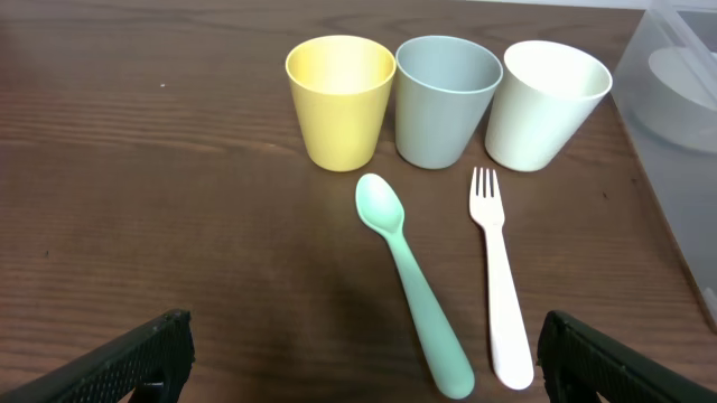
(1) Straight-line distance, gripper fingertips to the pale round cup located at x=556, y=110? (Unit: centimeters)
Solution: About 22.5 centimetres from the pale round cup located at x=556, y=110.
(2) Along the line the hand is pointing, how far ahead of the fingertips does the white fork located at x=511, y=358 lie? (Unit: centimeters)
Solution: About 7.2 centimetres along the axis.
(3) After going 40 centimetres forward, am I still short of the container located at x=666, y=72? Answer yes or no.
Solution: No
(4) Please report the left/right offset of the white fork located at x=511, y=358 from the gripper. (Unit: centimeters)
Solution: Probably 8.5 centimetres right.
(5) For alignment with the container located at x=666, y=72, is a rightward move of the end effector required? Answer yes or no.
Solution: Yes
(6) Which way, up or down in the wrist camera picture, should the jaws move so they point straight at the container located at x=666, y=72?
Solution: Camera frame says up.
